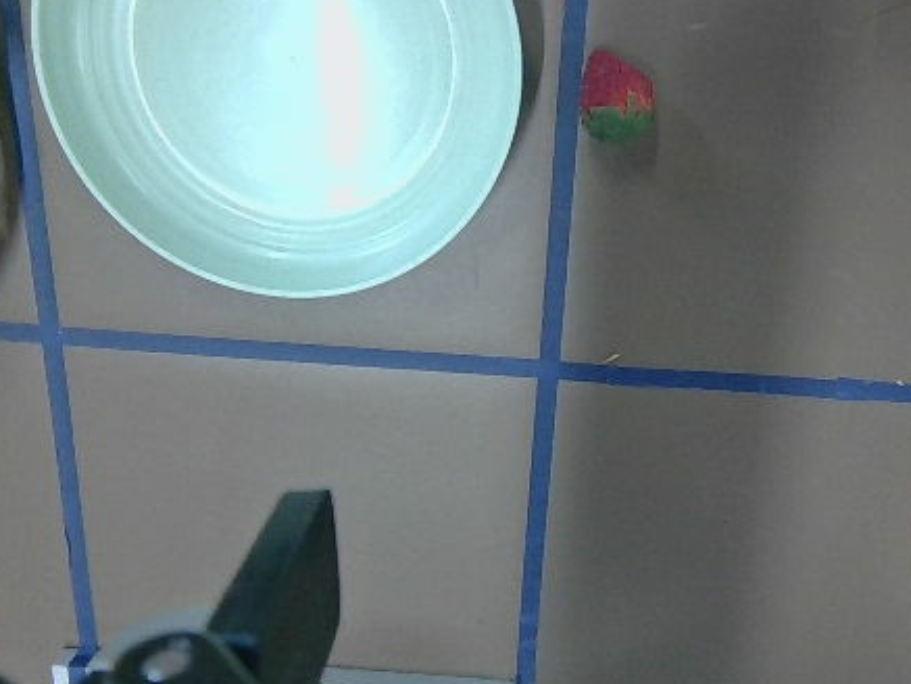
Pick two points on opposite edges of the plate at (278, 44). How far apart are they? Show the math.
Actual size: about 19.4 cm
Edges: (34, 45), (518, 45)
Size in the image = 518 - 34 = 484 px
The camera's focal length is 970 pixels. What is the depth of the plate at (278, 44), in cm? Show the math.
Depth = focal length * actual size / size in the image = 970 * 19.4 / 484 = 38.9 cm
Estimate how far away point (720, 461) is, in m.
0.476
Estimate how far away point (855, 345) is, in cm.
45.2
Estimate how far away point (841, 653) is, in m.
0.516
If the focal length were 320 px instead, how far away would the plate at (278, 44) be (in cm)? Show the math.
Depth = focal length * actual size / size in the image = 320 * 19.4 / 484 = 12.8 cm
